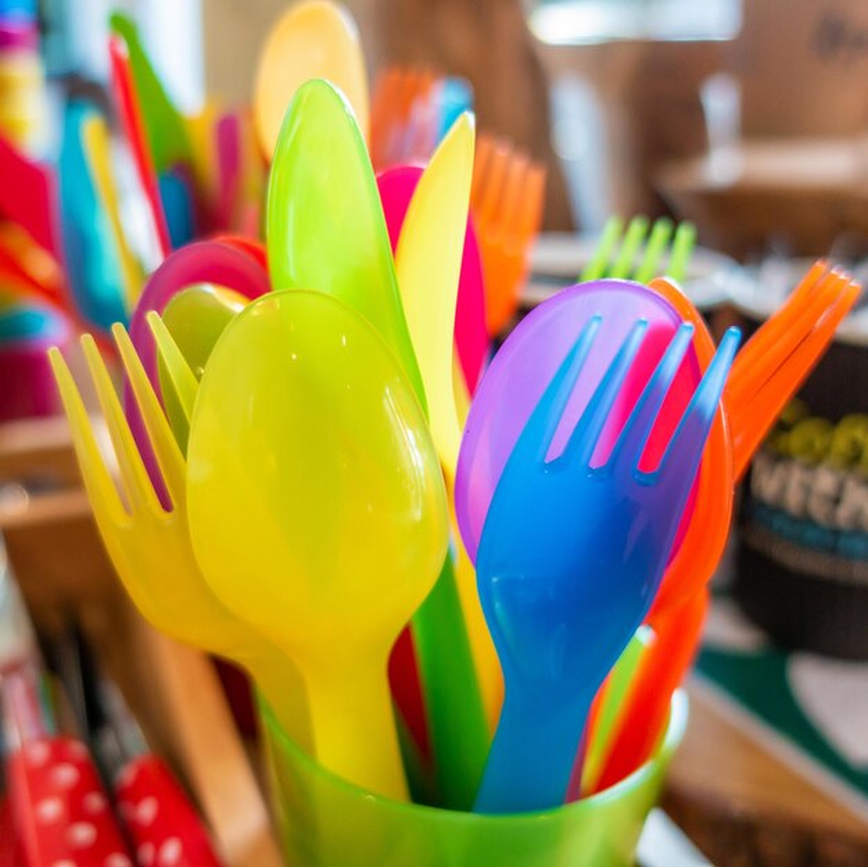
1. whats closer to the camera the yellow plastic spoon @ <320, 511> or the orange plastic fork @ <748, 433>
yellow plastic spoon
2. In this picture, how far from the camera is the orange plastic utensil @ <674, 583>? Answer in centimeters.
23.9
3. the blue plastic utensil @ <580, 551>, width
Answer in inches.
1.0
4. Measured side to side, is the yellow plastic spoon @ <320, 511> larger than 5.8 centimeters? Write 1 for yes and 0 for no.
0
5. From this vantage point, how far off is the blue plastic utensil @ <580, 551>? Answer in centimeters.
21.9
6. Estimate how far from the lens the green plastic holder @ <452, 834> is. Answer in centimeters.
23.7
